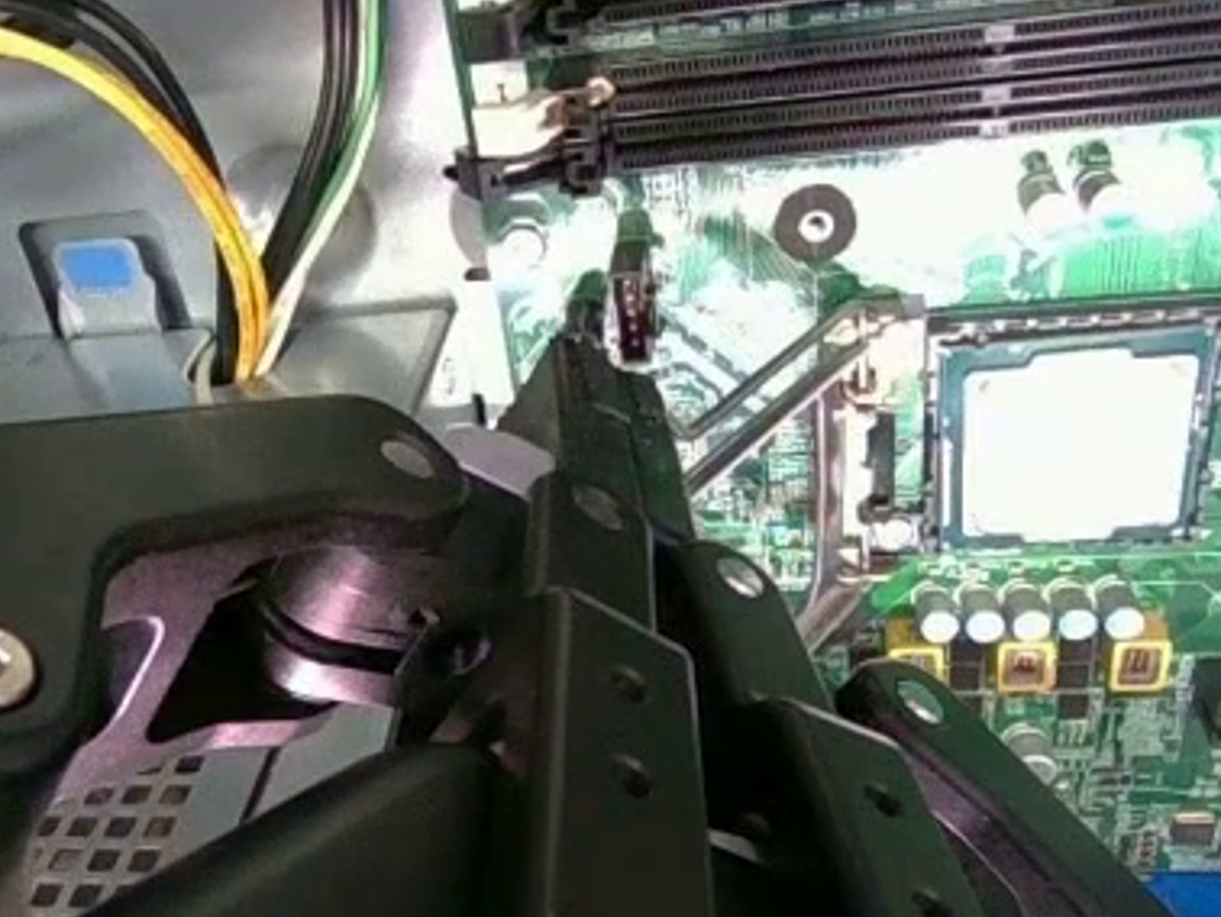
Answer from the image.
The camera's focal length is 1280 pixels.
Can you estimate how wide the cpu at [1074, 440] actually is?

Around 3.9 cm

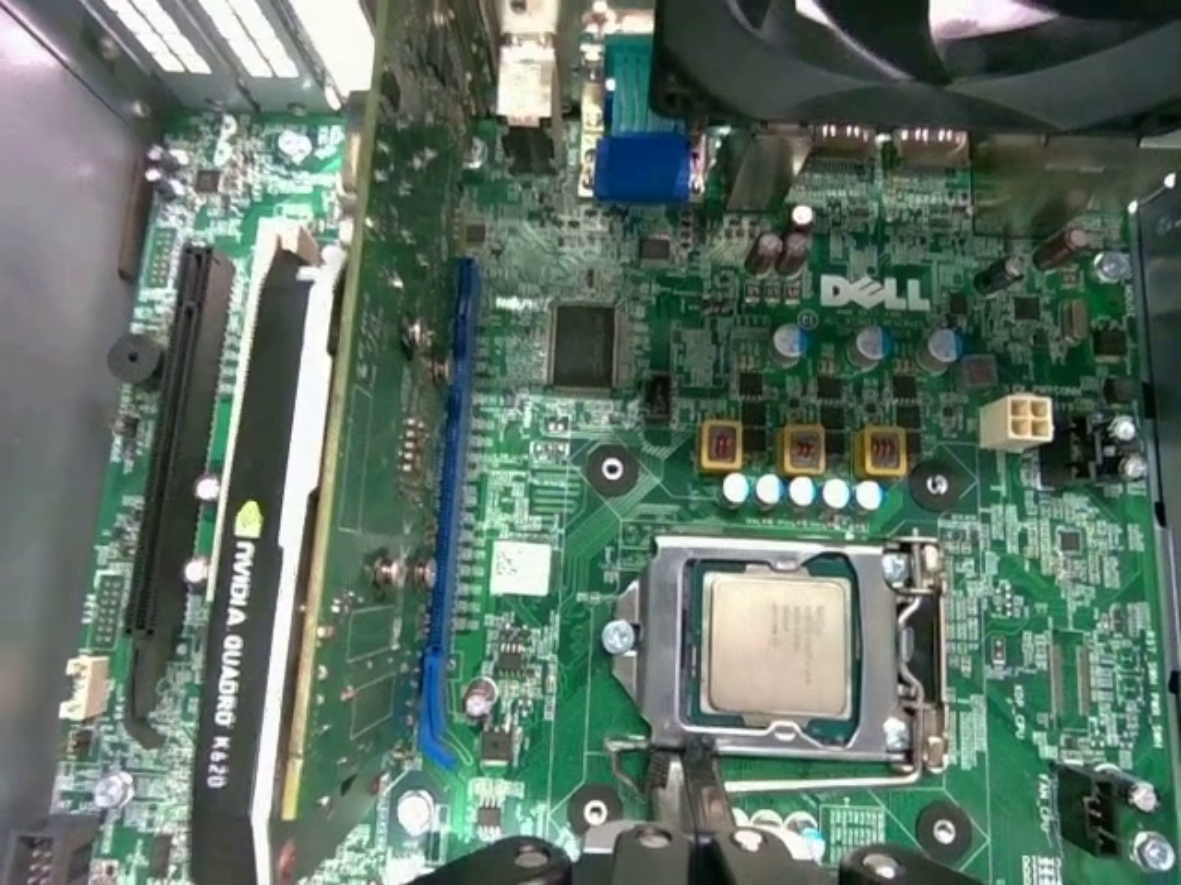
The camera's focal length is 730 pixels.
Can you estimate how wide the small flat square cpu at [775, 642] actually is?

Around 3.2 cm

